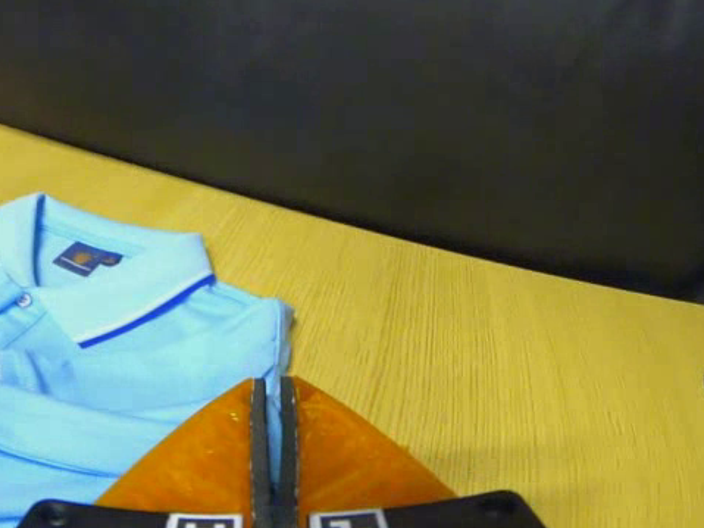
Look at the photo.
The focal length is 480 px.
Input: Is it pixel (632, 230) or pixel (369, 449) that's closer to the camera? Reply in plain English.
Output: Pixel (369, 449) is in front.
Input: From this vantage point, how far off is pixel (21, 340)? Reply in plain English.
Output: Somewhere near 21.0 cm.
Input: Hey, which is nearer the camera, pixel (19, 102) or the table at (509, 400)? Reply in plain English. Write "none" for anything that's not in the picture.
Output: The table at (509, 400) is closer to the camera.
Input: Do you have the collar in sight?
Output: Yes.
